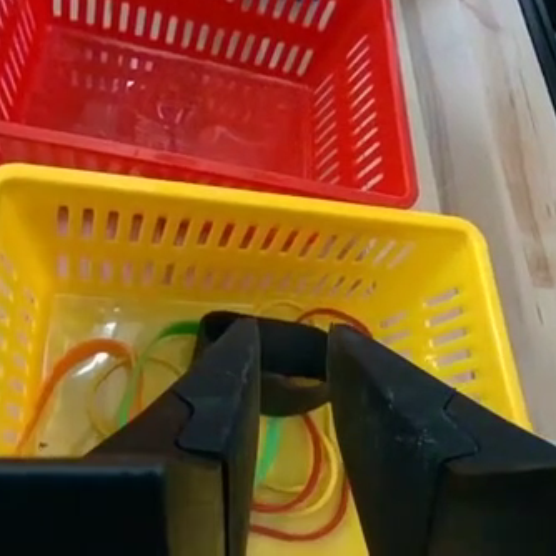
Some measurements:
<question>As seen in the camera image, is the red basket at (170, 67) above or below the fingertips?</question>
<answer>Above</answer>
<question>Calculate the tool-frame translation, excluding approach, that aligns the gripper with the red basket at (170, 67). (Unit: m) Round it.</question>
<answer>0.04 meters to the left, 0.05 meters up</answer>
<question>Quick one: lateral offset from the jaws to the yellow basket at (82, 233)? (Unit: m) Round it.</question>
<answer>0.06 meters to the left</answer>
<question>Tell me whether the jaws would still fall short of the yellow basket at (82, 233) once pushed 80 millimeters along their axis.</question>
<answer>No</answer>
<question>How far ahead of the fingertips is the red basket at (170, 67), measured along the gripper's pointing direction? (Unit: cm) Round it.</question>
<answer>16 centimeters</answer>
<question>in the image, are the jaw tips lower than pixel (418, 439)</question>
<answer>No</answer>
